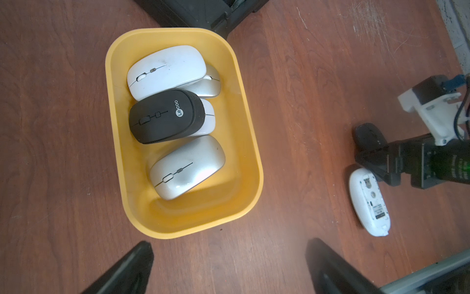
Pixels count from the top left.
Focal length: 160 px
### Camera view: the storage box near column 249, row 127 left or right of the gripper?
right

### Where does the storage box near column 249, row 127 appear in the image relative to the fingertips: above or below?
Above.

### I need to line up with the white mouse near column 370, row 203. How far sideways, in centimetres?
24.6 to the right

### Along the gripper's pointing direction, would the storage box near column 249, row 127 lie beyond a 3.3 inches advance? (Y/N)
Y.

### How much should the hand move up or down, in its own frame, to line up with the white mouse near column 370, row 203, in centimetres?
12.0 down

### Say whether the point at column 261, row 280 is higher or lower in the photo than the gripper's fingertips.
Lower.

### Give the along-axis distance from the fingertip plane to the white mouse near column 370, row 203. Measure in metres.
0.158

